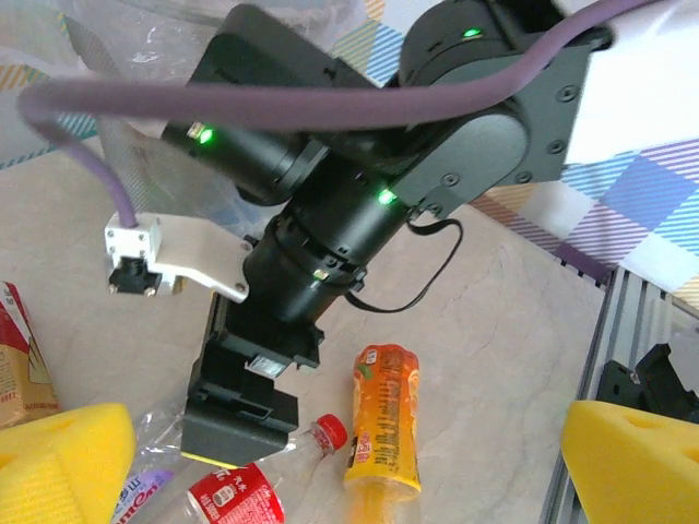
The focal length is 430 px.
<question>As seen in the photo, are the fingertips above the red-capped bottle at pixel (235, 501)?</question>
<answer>yes</answer>
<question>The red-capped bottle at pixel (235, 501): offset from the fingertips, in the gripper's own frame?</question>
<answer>7 cm left; 20 cm down; 12 cm forward</answer>
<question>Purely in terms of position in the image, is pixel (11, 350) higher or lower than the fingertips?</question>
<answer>higher</answer>
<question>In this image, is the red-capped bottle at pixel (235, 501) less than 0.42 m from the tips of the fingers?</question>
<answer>yes</answer>
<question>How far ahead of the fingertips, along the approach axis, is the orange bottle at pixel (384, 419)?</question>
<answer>20 cm</answer>
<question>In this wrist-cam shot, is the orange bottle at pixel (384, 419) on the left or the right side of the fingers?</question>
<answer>right</answer>
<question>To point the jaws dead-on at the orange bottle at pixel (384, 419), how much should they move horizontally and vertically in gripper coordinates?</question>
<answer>3 cm right; 20 cm down</answer>
